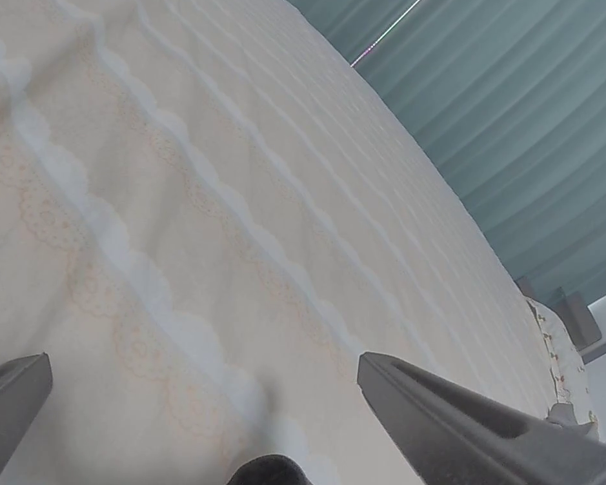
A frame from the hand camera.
Estimate how far from the lens the surface at x=251, y=453 is. Roughly is fine. -> Roughly 12 cm.
Estimate how far from the lens the surface at x=122, y=233 is. Roughly is fine. -> Roughly 12 cm.
Estimate how far from the lens the surface at x=381, y=68 is. Roughly is fine. -> Roughly 139 cm.
Estimate how far from the lens the surface at x=210, y=59 is. Roughly is fine. -> Roughly 26 cm.
Estimate how far from the lens the surface at x=499, y=118 is. Roughly is fine. -> Roughly 137 cm.
Estimate how far from the lens the surface at x=53, y=79 is. Roughly is fine. -> Roughly 12 cm.
If I'm looking through this camera, how far away is the surface at x=492, y=294? Roughly is fine. -> Roughly 69 cm.
